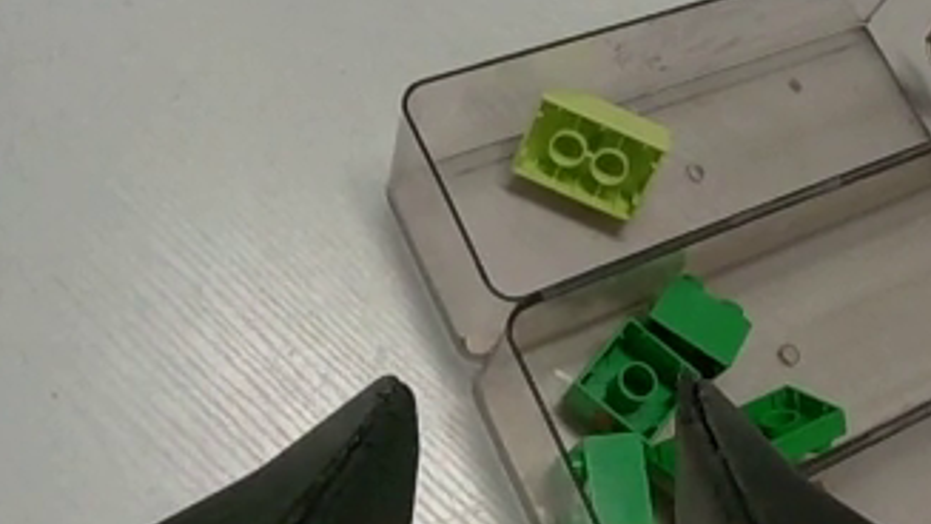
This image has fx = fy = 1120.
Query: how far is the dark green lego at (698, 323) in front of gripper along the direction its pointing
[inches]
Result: 5.5 inches
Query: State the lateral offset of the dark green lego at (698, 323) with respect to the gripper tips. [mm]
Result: Right 41 millimetres
